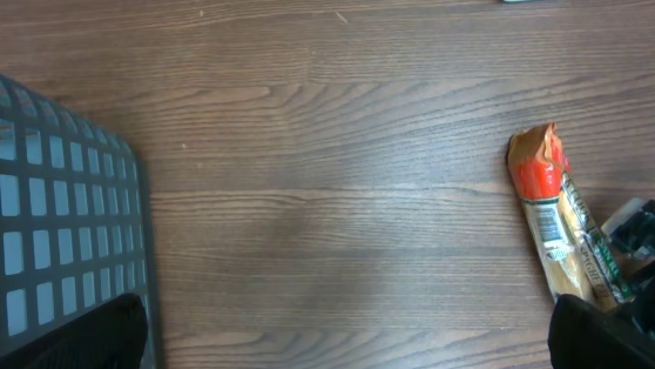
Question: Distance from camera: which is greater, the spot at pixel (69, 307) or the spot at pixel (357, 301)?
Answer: spot at pixel (357, 301)

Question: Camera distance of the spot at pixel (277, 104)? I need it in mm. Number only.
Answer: 455

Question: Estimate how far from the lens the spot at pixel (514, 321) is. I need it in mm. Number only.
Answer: 413

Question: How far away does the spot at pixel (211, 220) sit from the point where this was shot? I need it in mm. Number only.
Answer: 453

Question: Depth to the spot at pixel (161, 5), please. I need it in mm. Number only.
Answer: 478

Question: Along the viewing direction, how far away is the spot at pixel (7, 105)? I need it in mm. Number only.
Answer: 252

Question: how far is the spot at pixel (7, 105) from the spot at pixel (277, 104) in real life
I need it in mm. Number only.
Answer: 255

